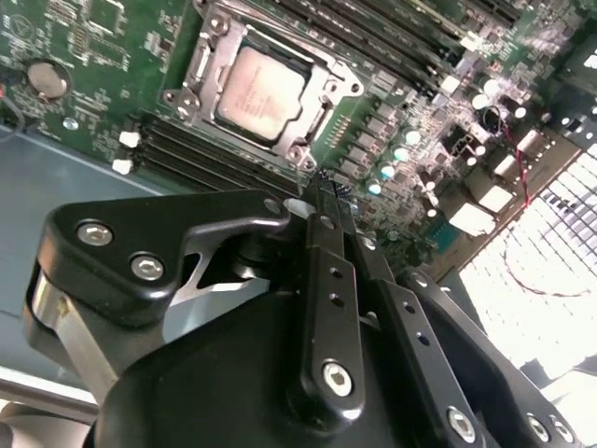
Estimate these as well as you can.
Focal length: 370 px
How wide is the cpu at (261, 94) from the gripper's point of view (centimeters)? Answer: My estimate is 4.4cm.
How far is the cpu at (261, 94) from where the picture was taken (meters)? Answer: 0.210m from the camera.
